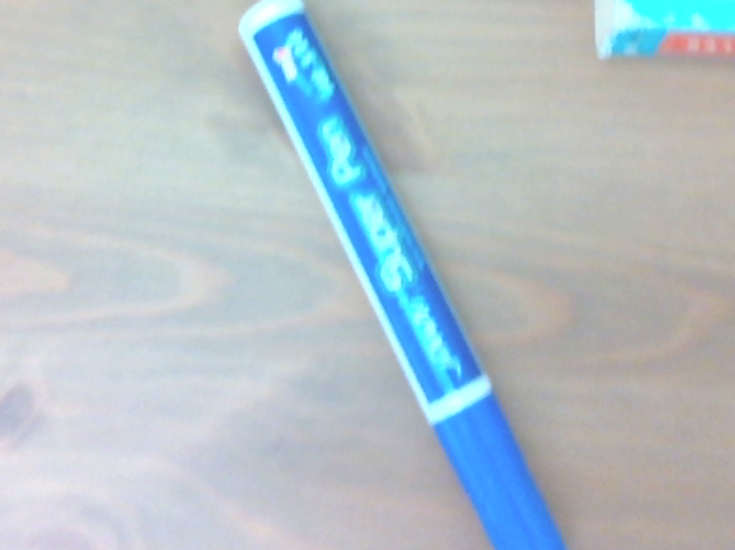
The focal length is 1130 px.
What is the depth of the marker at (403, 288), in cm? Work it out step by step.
Real span ≈ 1.6 cm
Endpoints: (372, 304), (434, 274)
Apparent span = sqrt((434 - 372)^2 + (304 - 274)^2) = 69 px
Depth = focal length * real span / apparent span = 1130 * 1.6 / 69 = 26.2 cm
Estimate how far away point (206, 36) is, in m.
0.30
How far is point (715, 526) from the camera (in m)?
0.26
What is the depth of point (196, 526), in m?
0.27
